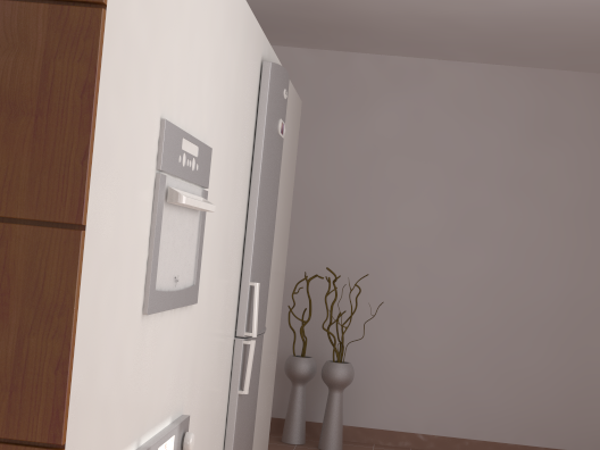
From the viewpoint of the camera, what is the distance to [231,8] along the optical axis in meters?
3.11

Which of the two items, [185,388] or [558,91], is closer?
[185,388]

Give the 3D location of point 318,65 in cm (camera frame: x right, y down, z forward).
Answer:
(12, -103, 655)

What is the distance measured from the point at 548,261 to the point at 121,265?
15.4 feet

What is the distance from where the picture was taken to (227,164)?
10.9ft

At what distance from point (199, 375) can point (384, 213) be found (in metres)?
3.49

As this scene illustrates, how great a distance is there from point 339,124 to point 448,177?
78 centimetres

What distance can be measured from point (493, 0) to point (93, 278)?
11.5 feet

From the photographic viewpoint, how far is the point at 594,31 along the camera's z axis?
17.5 feet

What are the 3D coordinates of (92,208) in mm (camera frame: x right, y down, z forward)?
(-383, -30, 1873)

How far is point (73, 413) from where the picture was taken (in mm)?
1864

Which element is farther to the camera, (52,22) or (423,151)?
(423,151)

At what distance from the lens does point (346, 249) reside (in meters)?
6.50

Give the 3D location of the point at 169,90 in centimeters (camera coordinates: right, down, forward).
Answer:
(-31, -32, 240)

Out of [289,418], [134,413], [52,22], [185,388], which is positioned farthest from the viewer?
[289,418]

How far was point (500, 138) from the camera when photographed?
6.43 metres

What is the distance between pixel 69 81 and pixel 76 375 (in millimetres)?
538

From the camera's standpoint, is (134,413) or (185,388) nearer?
(134,413)

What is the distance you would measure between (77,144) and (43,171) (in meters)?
0.08

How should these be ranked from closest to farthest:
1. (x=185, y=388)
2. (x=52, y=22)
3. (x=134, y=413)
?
(x=52, y=22), (x=134, y=413), (x=185, y=388)

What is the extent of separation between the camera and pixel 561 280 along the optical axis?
637 centimetres

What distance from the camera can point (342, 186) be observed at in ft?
21.4

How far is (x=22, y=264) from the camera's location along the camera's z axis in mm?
1831
